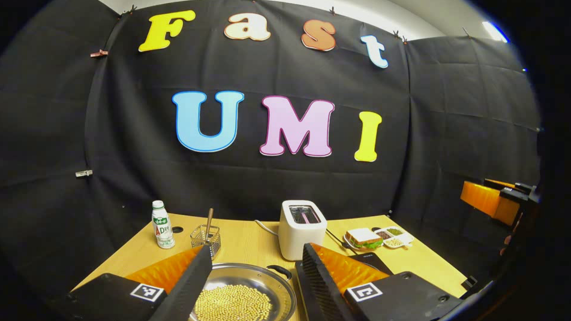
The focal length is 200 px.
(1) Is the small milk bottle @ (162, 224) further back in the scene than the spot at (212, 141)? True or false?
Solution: False.
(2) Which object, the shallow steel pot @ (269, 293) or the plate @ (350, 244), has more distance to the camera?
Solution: The plate.
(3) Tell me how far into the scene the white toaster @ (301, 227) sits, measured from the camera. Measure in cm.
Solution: 52.0 cm.
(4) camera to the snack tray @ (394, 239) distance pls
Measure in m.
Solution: 0.601 m.
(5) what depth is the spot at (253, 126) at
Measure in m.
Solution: 0.854 m.
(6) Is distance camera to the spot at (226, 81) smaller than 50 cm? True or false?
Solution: False.
